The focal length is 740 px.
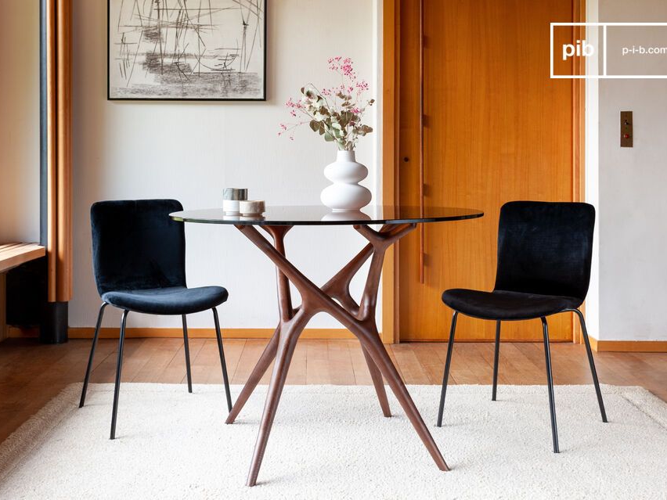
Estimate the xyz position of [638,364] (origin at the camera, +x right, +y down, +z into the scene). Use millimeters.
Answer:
(1535, 575, 3724)

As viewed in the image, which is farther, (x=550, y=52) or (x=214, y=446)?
(x=550, y=52)

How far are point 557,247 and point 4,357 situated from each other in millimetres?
2744

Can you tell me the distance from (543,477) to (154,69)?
3060 mm

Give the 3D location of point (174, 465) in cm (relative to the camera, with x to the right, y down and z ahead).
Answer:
(-50, 68, 234)

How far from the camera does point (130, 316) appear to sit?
4296 millimetres

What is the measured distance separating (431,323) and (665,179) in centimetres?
149

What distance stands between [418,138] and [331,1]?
0.93 meters

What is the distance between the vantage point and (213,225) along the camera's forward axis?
4.25m

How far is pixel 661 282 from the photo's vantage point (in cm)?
401

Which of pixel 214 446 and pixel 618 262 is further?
pixel 618 262

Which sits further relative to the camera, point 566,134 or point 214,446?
point 566,134

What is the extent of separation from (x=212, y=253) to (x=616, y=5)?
102 inches

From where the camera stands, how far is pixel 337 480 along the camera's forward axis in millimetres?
2219

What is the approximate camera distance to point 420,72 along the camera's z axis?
4.18 metres

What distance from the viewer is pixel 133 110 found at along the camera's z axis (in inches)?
166

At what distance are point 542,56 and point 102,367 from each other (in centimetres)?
292

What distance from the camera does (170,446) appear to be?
2505 mm

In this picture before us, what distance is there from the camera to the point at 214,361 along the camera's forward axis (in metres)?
3.73

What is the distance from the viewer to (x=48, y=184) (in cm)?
398

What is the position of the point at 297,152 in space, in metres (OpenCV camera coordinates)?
(-0.21, -0.56, 4.27)
